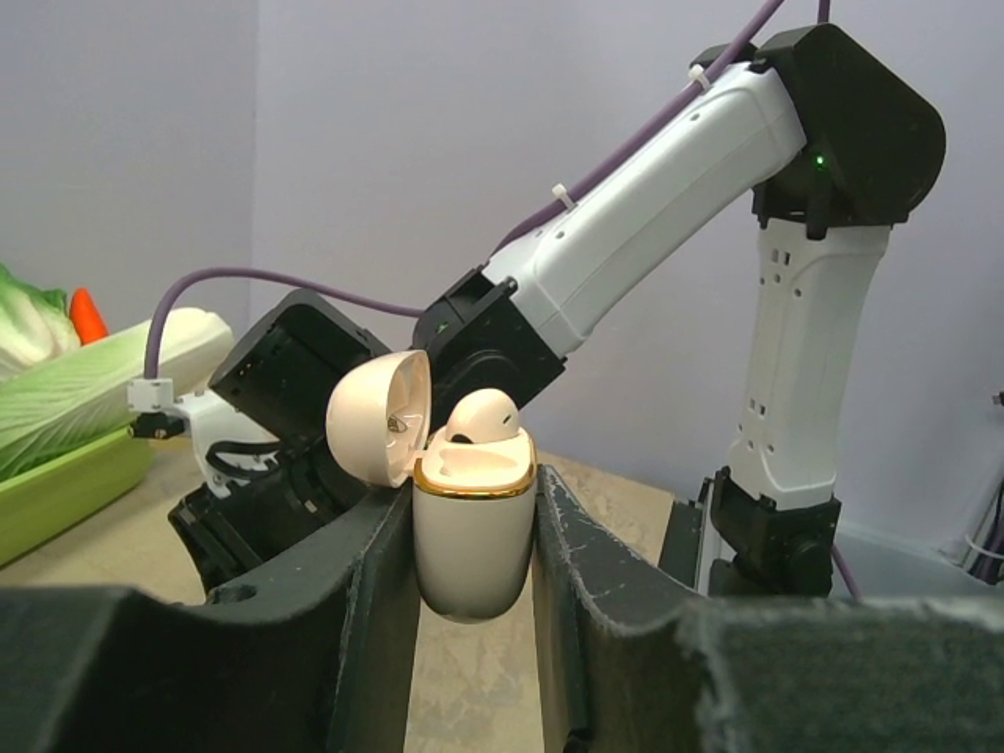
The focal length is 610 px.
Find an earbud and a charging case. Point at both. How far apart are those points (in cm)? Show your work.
Earbud: pixel (487, 416), depth ≈ 12.8 cm
Charging case: pixel (476, 490), depth ≈ 10.1 cm
Difference across the image ≈ 1.1 cm
Depth difference = 12.8 - 10.1 = 2.7 cm
Straight-line distance = √(difference across the image² + depth difference²) = √(1.1² + 2.7²) = 2.9 cm
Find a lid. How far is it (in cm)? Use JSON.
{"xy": [378, 407], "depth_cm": 10.1}
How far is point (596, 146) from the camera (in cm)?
72.2
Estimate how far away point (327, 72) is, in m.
0.82
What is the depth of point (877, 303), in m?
0.66
